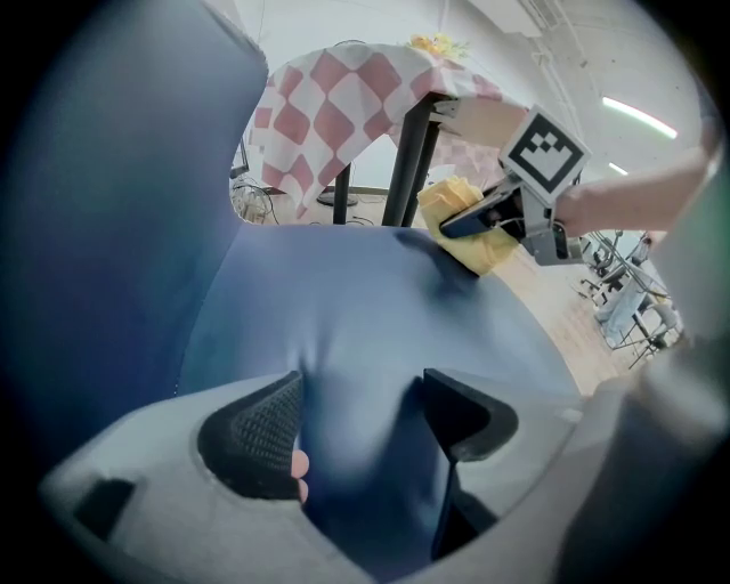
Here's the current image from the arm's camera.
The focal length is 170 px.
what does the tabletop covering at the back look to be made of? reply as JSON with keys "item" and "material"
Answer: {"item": "table covering", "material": "fabric"}
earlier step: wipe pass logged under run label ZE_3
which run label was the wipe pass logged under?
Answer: ZE_3
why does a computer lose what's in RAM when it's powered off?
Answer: Ordinary RAM is volatile, so it needs power to keep its data.
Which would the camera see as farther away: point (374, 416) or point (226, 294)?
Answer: Point (226, 294).
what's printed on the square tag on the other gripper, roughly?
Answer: black-and-white blocky marker pattern
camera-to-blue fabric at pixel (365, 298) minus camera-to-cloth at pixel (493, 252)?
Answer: -4.2 cm.
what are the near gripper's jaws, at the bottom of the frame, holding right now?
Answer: Nothing that I can see, the jaws are open with a gap between them.
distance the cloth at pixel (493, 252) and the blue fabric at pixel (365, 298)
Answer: 19.1 cm.
